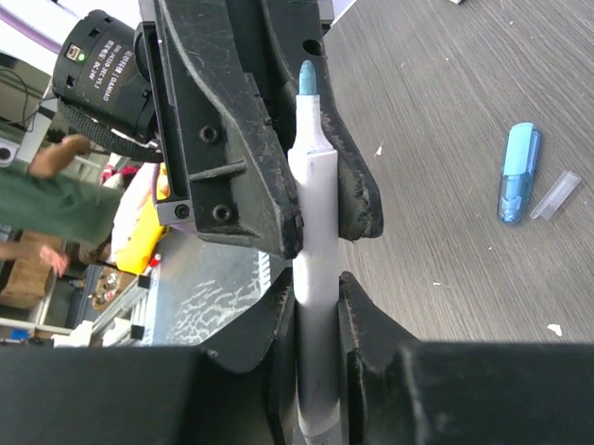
I want the one farther from the camera, the spot at (467, 195) or the spot at (282, 238).
the spot at (467, 195)
Estimate how far from the lens the spot at (300, 112) is.
10.3 cm
what is distance between the spot at (227, 328) and the spot at (225, 213)
6.7 cm
depth from camera for the spot at (225, 213)
15.1 cm
In the actual world, the spot at (467, 195) is how far from the spot at (467, 266)?
6.8 cm
How far does the camera sit from the spot at (227, 328)?
9.0 cm
From this vantage point, how far off is the spot at (73, 92)?
22.4 cm
